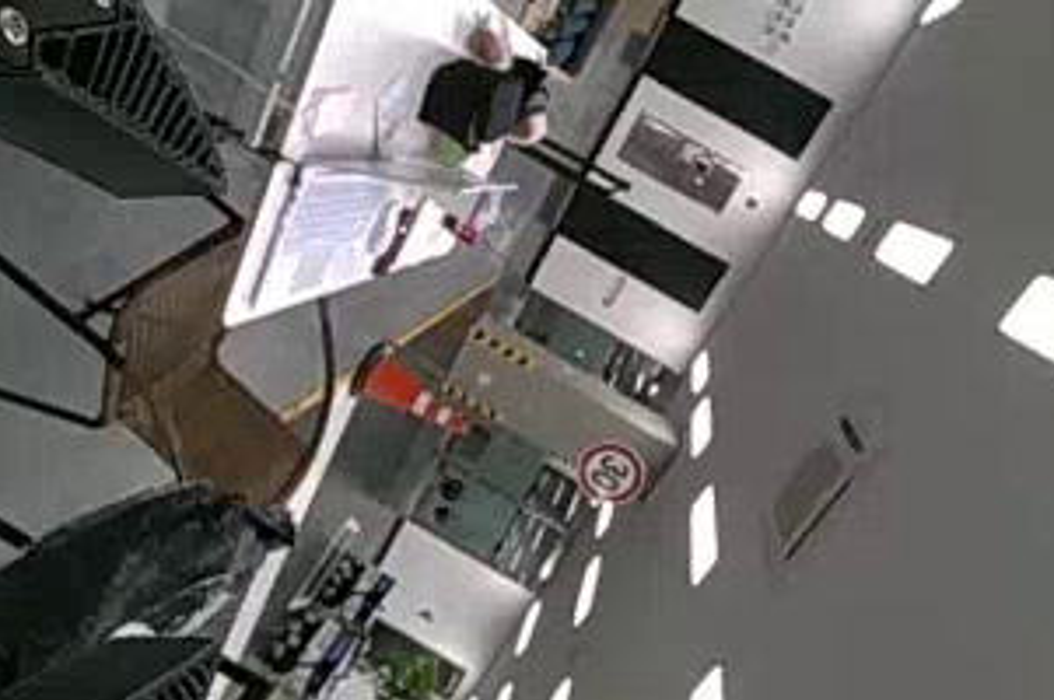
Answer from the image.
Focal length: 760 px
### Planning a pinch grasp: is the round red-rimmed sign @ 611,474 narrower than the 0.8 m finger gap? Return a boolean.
true

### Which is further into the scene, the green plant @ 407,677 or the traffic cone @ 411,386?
the green plant

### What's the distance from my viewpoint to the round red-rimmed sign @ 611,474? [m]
around 5.25 m

